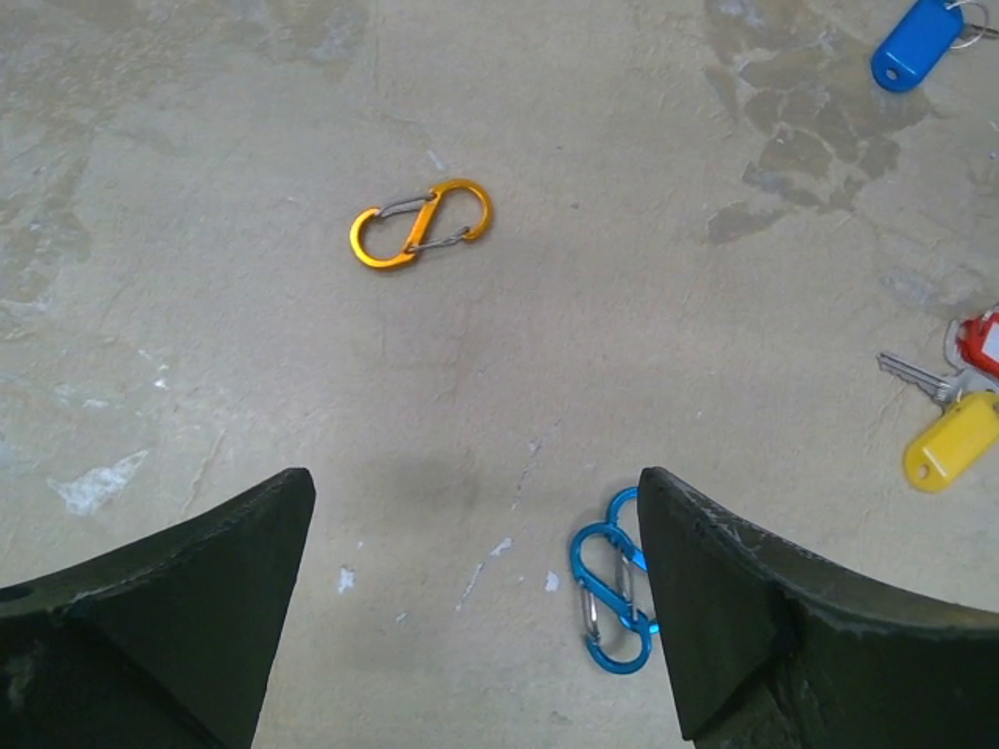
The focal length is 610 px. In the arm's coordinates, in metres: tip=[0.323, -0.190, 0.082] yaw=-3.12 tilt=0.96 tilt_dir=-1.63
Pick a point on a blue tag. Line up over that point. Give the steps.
Blue tag: at (924, 35)
Where the gripper would land: (458, 473)
Gap right in the picture ≈ 0.187 m
Gap up in the picture ≈ 0.177 m
Picture right, in the arm's axes = (cos(yaw), sin(yaw)) = (cos(-3.12), sin(-3.12)) = (-1.000, -0.022)
Picture up, in the arm's axes = (-sin(yaw), cos(yaw)) = (0.022, -1.000)
Move = gap right × picture right + gap up × picture up = 0.187 × (-1.000, -0.022) + 0.177 × (0.022, -1.000) = (-0.183, -0.181) m
Target = tip + move = (0.323, -0.190) + (-0.183, -0.181) = (0.140, -0.371) m
Distance to move = √((-0.183)² + (-0.181)²) = 0.257 m
Lined up already (within 0.02 m)? 0.257 ≥ 0.02, so no
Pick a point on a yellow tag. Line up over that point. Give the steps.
Yellow tag: at (959, 437)
Where the gripper would land: (458, 473)
Gap right in the picture ≈ 0.193 m
Gap up in the picture ≈ 0.014 m
Picture right, in the arm's axes = (cos(yaw), sin(yaw)) = (cos(-3.12), sin(-3.12)) = (-1.000, -0.022)
Picture up, in the arm's axes = (-sin(yaw), cos(yaw)) = (0.022, -1.000)
Move = gap right × picture right + gap up × picture up = 0.193 × (-1.000, -0.022) + 0.014 × (0.022, -1.000) = (-0.193, -0.018) m
Target = tip + move = (0.323, -0.190) + (-0.193, -0.018) = (0.130, -0.208) m
Distance to move = √((-0.193)² + (-0.018)²) = 0.194 m
Lined up already (within 0.02 m)? 0.194 ≥ 0.02, so no
